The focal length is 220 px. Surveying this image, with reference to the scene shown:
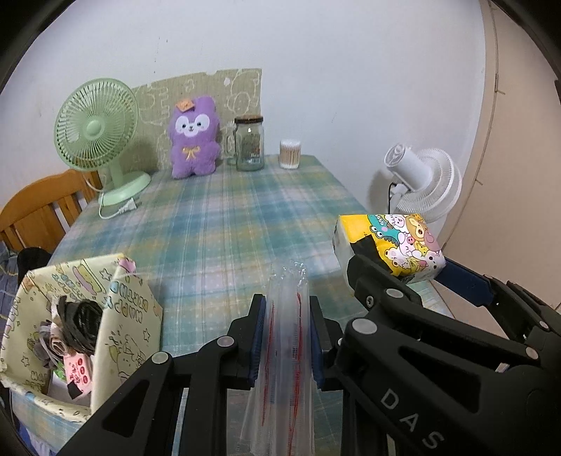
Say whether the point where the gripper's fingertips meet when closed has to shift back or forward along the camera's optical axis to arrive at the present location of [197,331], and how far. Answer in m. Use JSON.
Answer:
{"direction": "forward", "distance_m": 0.082}

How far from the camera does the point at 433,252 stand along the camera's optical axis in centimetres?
12.4

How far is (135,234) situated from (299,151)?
1.435ft

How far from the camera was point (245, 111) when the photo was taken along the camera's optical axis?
52.3 centimetres

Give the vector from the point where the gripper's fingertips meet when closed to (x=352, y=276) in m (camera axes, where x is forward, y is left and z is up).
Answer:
(-0.015, -0.039, 0.017)

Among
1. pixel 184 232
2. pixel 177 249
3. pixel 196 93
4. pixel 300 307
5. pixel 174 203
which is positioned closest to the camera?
pixel 300 307

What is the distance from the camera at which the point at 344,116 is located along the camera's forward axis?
0.59 m

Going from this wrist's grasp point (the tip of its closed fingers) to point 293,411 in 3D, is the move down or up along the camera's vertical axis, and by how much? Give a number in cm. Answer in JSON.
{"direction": "down", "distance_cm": 3.6}

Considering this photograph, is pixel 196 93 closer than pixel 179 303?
No

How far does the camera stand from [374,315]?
2.98 inches

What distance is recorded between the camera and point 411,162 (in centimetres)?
53.5

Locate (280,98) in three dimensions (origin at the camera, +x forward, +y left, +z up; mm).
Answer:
(518, 7, 424)

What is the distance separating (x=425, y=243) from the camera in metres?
0.13

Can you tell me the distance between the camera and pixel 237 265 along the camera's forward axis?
0.946 feet

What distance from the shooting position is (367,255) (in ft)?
0.39

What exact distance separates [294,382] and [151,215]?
422 millimetres

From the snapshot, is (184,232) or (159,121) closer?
(184,232)

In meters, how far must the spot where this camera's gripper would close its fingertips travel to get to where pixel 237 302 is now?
0.13

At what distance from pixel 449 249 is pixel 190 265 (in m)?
1.31

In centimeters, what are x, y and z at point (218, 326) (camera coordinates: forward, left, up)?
(21.9, 7.1, -8.9)

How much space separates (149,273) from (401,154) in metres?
0.69

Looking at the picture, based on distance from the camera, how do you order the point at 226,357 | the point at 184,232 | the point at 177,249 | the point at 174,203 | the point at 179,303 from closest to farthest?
the point at 226,357 < the point at 179,303 < the point at 177,249 < the point at 184,232 < the point at 174,203

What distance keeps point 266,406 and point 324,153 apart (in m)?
0.71

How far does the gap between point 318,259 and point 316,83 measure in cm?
54.0

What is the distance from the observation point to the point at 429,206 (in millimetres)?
549

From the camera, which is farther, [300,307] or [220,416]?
[300,307]

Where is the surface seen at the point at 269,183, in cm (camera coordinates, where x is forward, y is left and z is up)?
(47.8, 2.9, 14.0)
